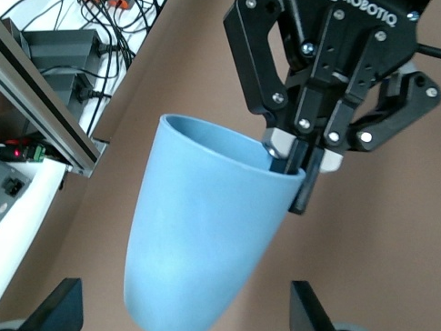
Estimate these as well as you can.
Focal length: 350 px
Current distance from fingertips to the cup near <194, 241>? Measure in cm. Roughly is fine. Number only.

3

